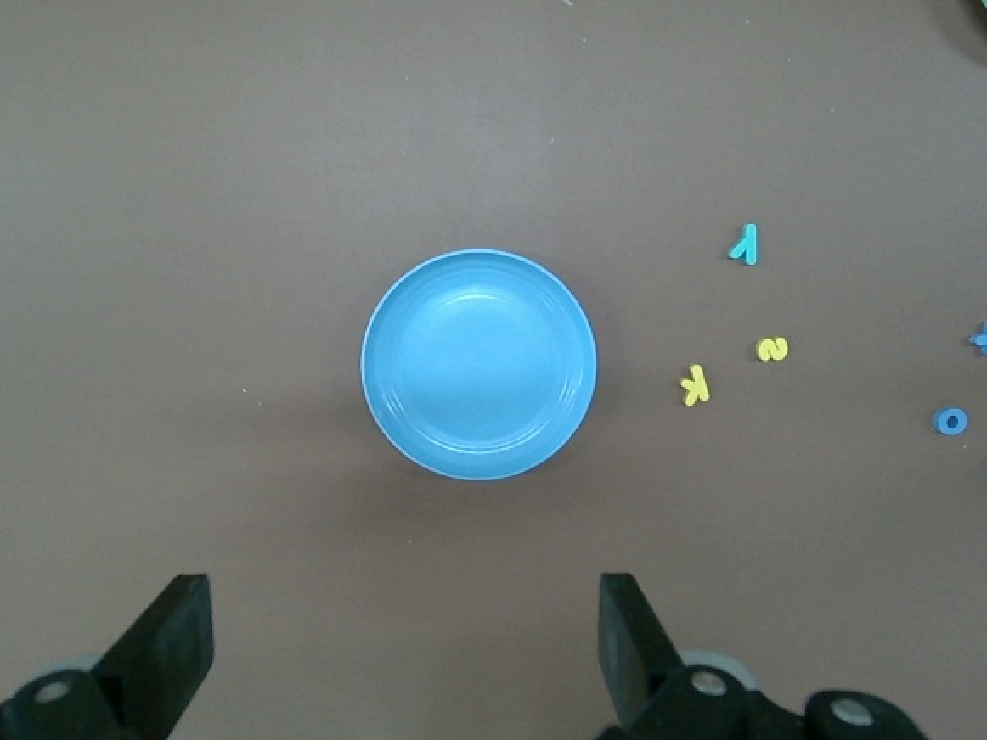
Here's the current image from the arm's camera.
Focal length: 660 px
approach-axis distance from the jaw tips to the blue plate @ 479,362: 40.9 cm
TCP lateral offset to the blue plate @ 479,362: right: 3.7 cm
gripper-frame vertical shift to the blue plate @ 479,362: up: 0.7 cm
